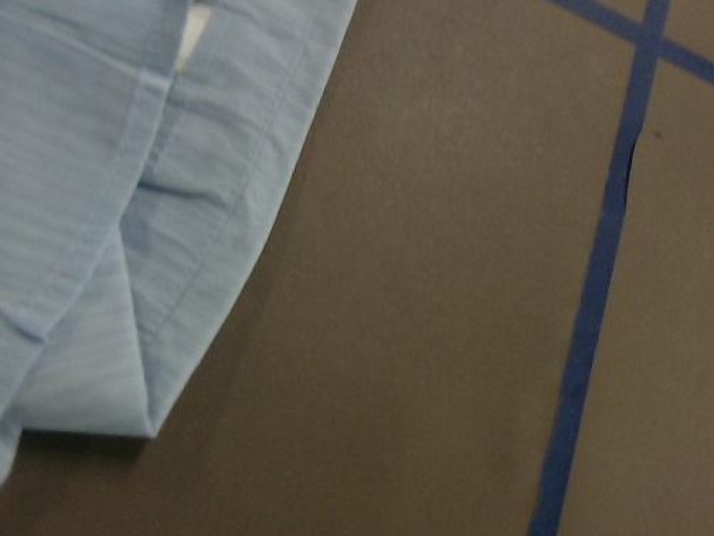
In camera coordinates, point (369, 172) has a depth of 21cm.
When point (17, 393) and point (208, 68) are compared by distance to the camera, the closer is point (17, 393).
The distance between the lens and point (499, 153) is 22cm.
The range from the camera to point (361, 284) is 20cm.
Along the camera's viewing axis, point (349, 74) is 21cm out.
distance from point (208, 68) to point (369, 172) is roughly 6cm
